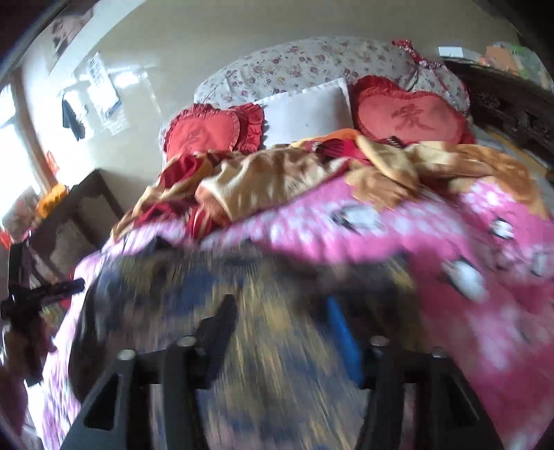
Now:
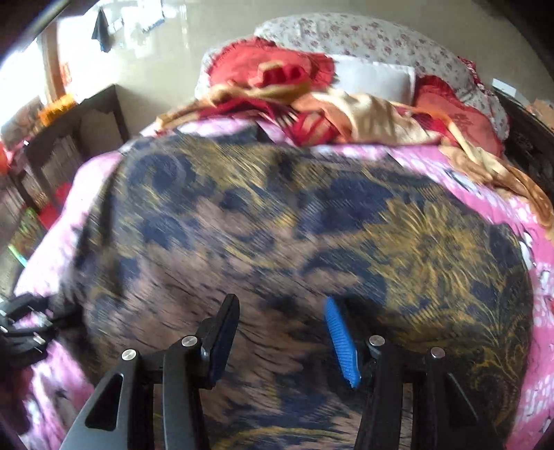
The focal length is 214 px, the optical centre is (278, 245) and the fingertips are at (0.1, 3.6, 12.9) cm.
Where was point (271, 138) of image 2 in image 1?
[172, 240]
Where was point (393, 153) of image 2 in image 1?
[275, 216]
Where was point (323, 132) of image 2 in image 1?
[206, 223]
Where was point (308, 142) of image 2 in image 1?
[199, 236]
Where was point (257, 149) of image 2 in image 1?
[151, 264]
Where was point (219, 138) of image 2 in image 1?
[136, 255]
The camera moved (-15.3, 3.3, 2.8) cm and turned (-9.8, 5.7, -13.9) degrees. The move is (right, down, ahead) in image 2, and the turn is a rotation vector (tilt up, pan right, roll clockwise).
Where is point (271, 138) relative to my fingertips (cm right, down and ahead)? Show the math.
Match in image 1: (172, 240)
Lens distortion: too large to triangulate
Estimated depth ≈ 23.0 cm
Right of the camera ≈ -0.8 cm
Down from the camera ≈ -12.6 cm
Offset = (right, down, depth) - fingertips = (-0.8, -12.6, 23.0) - (0.1, 3.6, 12.9) = (-0.9, -16.2, 10.1) cm
Is that point where the fingertips would close? no
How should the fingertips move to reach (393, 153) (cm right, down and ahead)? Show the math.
Match in image 1: (275, 216)
Lens distortion: too large to triangulate
Estimated depth ≈ 21.0 cm
Right of the camera ≈ 13.6 cm
Down from the camera ≈ -10.9 cm
Offset = (right, down, depth) - fingertips = (13.6, -10.9, 21.0) - (0.1, 3.6, 12.9) = (13.5, -14.5, 8.1) cm
Is that point where the fingertips would close? no
